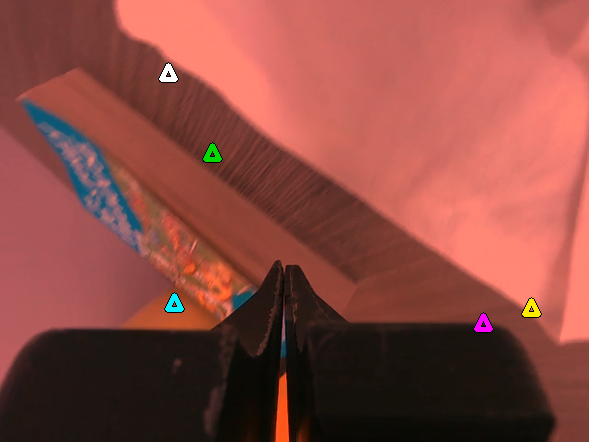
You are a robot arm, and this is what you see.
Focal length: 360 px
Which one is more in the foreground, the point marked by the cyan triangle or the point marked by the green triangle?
point marked by the green triangle
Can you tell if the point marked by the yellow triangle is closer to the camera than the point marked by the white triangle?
yes
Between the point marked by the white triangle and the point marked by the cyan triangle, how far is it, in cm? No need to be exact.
20
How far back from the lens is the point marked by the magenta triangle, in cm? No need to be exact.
15
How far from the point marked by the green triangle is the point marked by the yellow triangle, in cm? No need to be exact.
15
